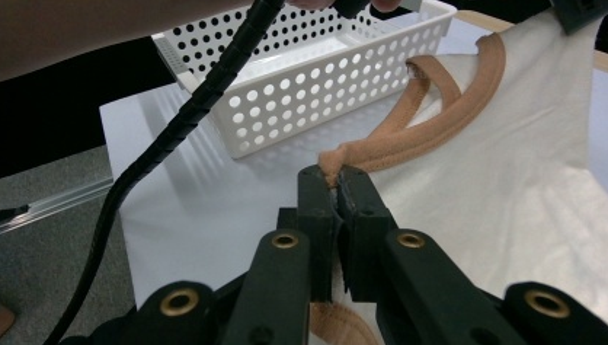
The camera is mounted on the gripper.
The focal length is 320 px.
Which is farther from the spot the photo was taken from, the surface at (x=224, y=283) or the surface at (x=44, y=230)?

The surface at (x=44, y=230)

does the surface at (x=335, y=69) sit further than 0.3 meters away from the lens
Reply YES or NO.

NO

How far from the surface at (x=335, y=69) is the surface at (x=345, y=92)?

0.032 meters

Camera distance of the surface at (x=345, y=92)?

0.287 meters

Do you think the surface at (x=118, y=157) or the surface at (x=582, y=31) is closer to the camera?

The surface at (x=582, y=31)

The surface at (x=61, y=300) is how far from the camera?

0.820 meters

Any idea how far the surface at (x=44, y=230) is from the surface at (x=224, y=283)?

1.084 meters

